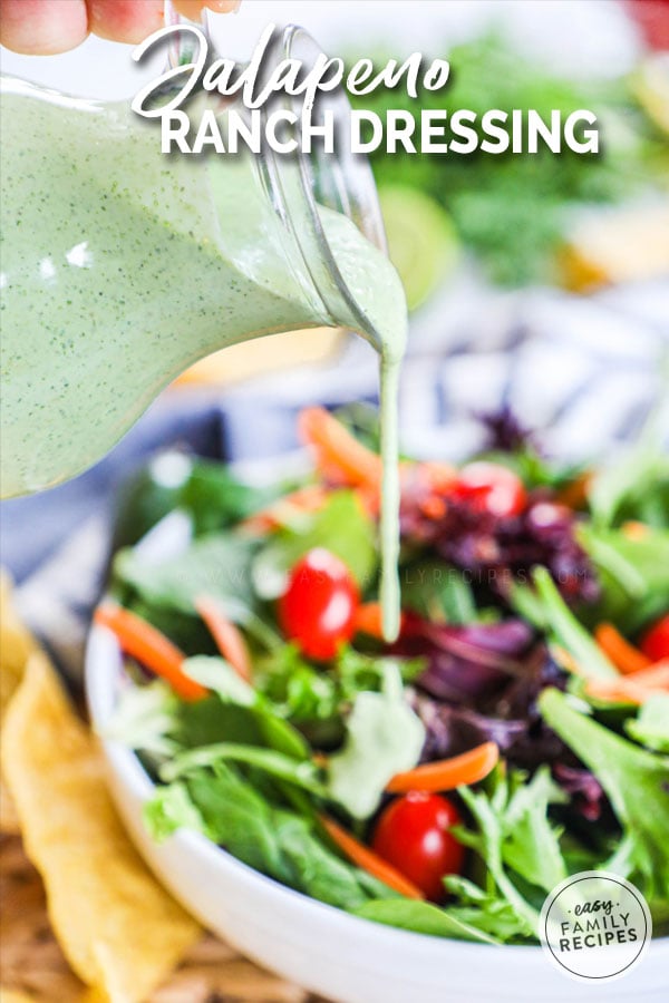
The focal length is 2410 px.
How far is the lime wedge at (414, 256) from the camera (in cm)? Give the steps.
Opposite edges: (387, 184), (427, 301)
Real size ≈ 5.0 cm
Size in the image = sqrt((427 - 387)^2 + (301 - 184)^2) = 124 px
Depth = focal length * real size / size in the image = 2410 * 5.0 / 124 = 97.2 cm
